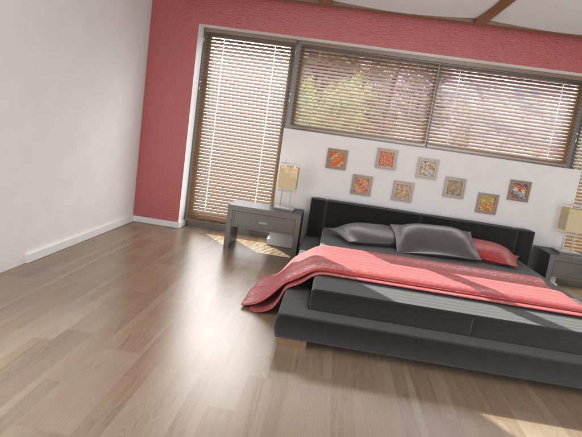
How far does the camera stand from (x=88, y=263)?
3.77 m

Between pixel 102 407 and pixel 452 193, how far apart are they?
12.9 feet

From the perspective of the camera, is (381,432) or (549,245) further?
(549,245)

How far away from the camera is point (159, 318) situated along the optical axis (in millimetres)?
2933

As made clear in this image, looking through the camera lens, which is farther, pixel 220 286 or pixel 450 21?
pixel 450 21

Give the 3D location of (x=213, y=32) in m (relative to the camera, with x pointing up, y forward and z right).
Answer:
(1.92, 5.20, -0.80)

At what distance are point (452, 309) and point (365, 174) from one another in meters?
2.36

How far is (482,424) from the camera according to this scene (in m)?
2.28

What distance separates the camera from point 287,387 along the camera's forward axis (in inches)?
92.8

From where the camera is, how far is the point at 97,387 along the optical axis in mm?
2131

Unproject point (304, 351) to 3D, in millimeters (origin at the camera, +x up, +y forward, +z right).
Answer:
(-732, 2767, 73)

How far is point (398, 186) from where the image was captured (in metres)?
5.02

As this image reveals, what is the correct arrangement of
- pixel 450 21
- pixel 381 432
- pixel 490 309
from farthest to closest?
1. pixel 450 21
2. pixel 490 309
3. pixel 381 432

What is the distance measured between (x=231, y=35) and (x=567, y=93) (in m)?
3.44

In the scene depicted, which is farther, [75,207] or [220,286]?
[75,207]

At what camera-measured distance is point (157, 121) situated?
5.24m

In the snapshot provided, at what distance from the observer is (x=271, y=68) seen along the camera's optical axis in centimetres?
522

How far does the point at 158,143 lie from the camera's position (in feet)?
17.3

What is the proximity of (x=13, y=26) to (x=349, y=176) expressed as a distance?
311cm

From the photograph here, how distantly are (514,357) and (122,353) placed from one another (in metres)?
2.02

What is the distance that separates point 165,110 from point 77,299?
270 centimetres

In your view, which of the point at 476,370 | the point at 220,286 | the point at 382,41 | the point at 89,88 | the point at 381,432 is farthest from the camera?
the point at 382,41

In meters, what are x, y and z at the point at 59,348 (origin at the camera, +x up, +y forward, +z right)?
(-0.62, 2.41, -1.11)
